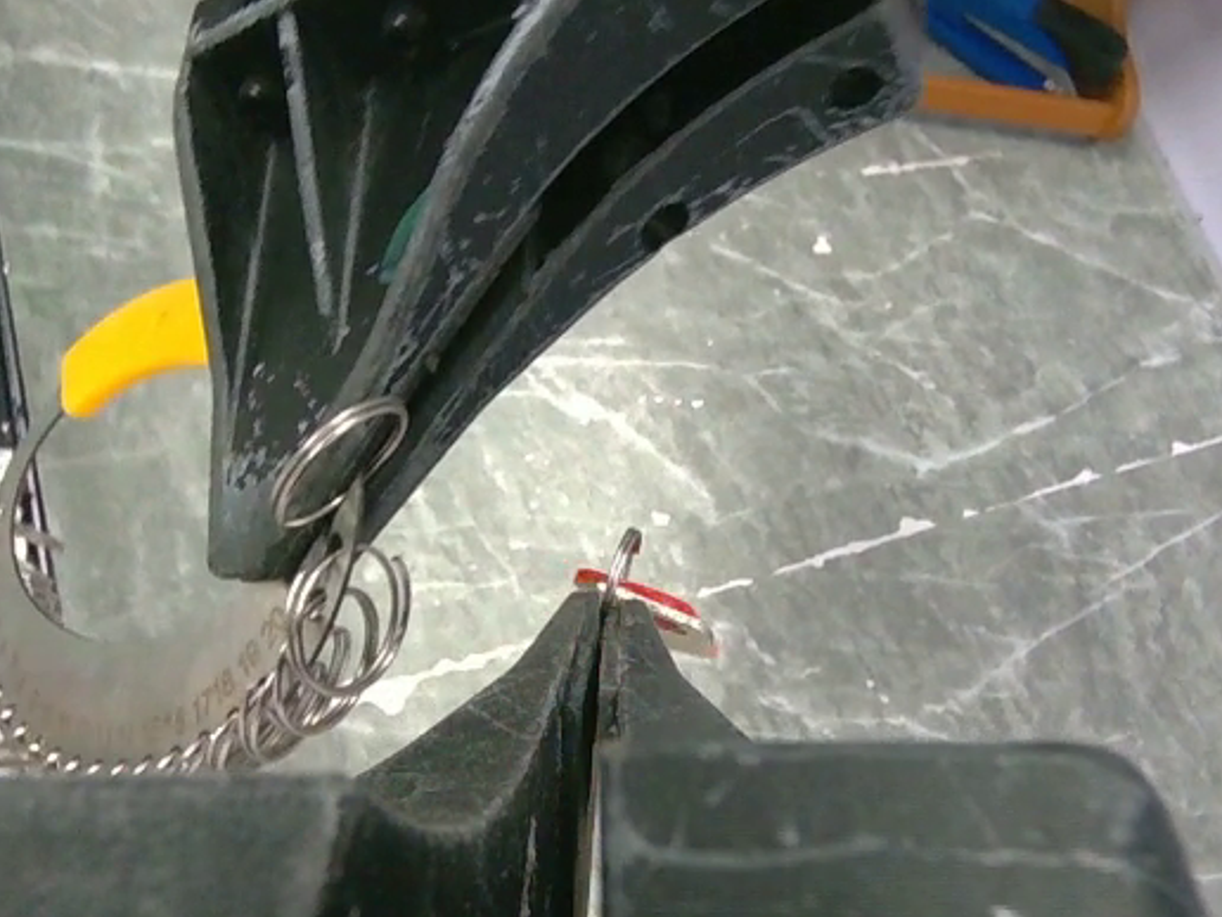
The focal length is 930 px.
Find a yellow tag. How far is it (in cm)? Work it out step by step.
Location: (155, 335)
Endpoints: (113, 310), (143, 377)
Size in pixels = √((143 − 113)² + (377 − 310)²) = 73 px
True size ≈ 1.5 cm
Distance from the camera = focal length × true size / size in pixels = 930 × 1.5 / 73 = 19.1 cm
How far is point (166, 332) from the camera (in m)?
0.172
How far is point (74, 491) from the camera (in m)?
0.431
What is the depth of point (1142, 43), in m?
0.643
